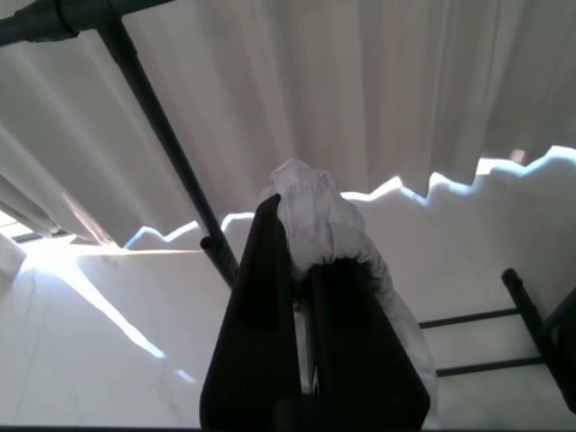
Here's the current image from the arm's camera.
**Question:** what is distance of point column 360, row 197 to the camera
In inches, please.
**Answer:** 59.9 in.

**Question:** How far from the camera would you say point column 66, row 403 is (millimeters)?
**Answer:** 1234 mm.

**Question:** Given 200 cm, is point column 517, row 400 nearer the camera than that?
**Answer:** Yes.

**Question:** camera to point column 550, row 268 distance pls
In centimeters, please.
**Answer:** 126.5 cm.

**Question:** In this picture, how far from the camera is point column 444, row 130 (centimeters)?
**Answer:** 129.9 cm.

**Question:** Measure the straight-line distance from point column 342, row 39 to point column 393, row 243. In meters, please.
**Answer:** 0.710 m.

